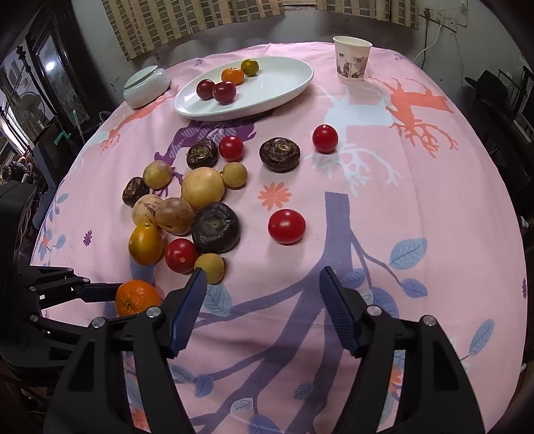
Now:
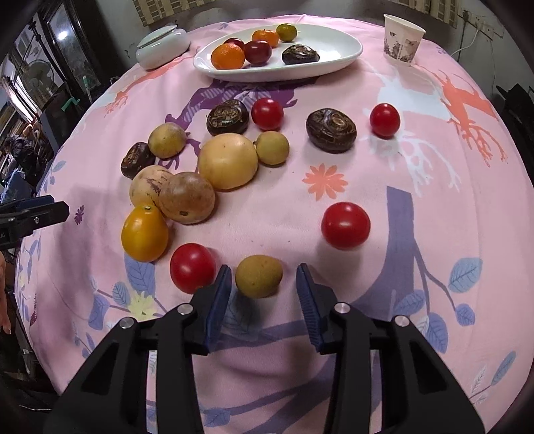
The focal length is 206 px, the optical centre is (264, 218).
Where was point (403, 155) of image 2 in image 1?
[341, 165]
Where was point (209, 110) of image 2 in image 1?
[188, 148]
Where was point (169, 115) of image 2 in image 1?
[157, 153]
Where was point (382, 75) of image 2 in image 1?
[333, 96]
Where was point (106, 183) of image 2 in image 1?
[110, 211]
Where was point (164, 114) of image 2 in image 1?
[153, 151]
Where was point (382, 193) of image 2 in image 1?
[321, 198]
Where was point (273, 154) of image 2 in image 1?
[234, 179]
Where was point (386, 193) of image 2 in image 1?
[324, 197]
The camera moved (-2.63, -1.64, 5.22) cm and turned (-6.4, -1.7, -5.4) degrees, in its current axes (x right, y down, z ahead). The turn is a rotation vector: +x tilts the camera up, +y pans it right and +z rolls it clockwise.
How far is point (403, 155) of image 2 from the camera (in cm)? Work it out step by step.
Same point in image 1: (341, 165)
Lens distortion: too large to triangulate
Depth by eye ≈ 14.6 cm
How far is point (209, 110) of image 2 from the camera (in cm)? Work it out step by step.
Same point in image 1: (188, 148)
Lens distortion: too large to triangulate
Depth by eye ≈ 20.4 cm
